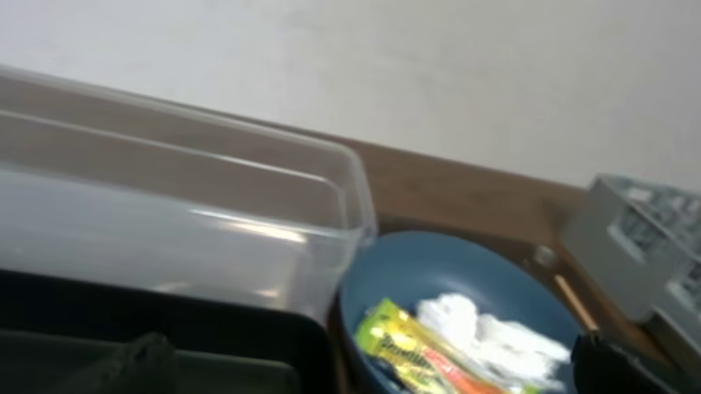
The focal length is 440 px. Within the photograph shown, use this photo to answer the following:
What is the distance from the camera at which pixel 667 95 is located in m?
0.683

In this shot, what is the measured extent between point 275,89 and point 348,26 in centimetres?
12.5

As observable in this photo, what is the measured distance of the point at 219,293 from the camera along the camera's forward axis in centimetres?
28.2

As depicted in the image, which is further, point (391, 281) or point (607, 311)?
point (607, 311)

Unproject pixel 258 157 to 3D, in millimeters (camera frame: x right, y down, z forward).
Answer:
(-75, -32, 363)

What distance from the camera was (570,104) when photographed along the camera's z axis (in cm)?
66.5

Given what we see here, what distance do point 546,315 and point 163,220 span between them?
0.305 metres

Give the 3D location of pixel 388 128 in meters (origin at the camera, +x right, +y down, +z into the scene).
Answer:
(0.057, -0.099, 0.640)

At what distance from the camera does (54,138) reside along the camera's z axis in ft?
1.124

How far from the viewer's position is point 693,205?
1.926ft

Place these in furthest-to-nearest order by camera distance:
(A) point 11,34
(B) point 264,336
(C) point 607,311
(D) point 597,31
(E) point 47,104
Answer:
1. (D) point 597,31
2. (A) point 11,34
3. (C) point 607,311
4. (E) point 47,104
5. (B) point 264,336

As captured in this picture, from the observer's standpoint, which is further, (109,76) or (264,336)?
(109,76)

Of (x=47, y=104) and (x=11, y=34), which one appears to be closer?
(x=47, y=104)

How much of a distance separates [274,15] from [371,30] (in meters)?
0.122

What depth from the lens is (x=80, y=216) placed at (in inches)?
9.57

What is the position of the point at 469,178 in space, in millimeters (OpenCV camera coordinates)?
(178, -27, 644)

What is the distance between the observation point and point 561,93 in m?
0.653

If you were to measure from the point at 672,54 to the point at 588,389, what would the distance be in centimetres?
76.2

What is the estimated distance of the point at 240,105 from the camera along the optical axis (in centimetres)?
58.9

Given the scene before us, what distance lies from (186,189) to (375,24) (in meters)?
0.329

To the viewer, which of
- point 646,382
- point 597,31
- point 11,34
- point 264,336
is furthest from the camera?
point 597,31

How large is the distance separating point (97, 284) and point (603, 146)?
0.748m

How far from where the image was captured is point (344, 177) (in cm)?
35.4
